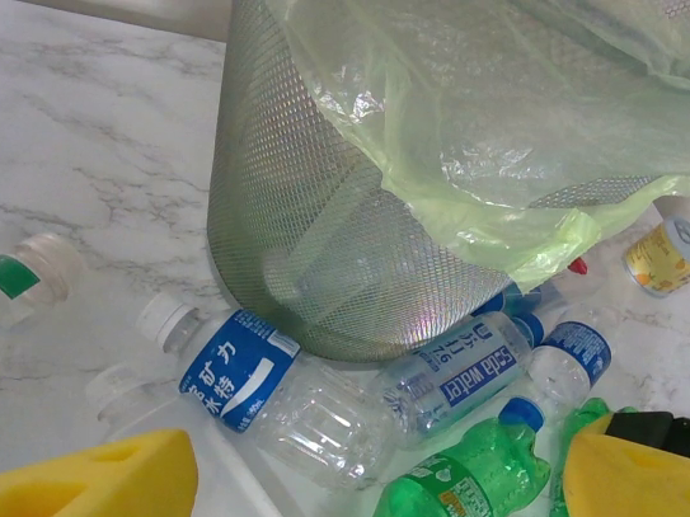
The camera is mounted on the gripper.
If the goal is clearance from the green-labelled bottle at x=15, y=273, is the correct sideways move for the gripper right or left?
Right.
Is the green liner at x=505, y=140 within a 2in straight-line reach from the fingertips of the gripper? Answer yes or no.
No.
As the image shows it, is the blue label at x=257, y=386 left or right of the green liner at x=505, y=140?
Left.
with the green-labelled bottle at x=15, y=273 as reference, is the blue label at x=257, y=386 up or down in the image
Down.
camera-relative depth of the blue label at x=257, y=386 versus the green liner at x=505, y=140: closer or farther?
Farther.
The green liner at x=505, y=140 stays put while the green-labelled bottle at x=15, y=273 is moved to it. Is that move closer to the camera or farther from the camera?
Closer.
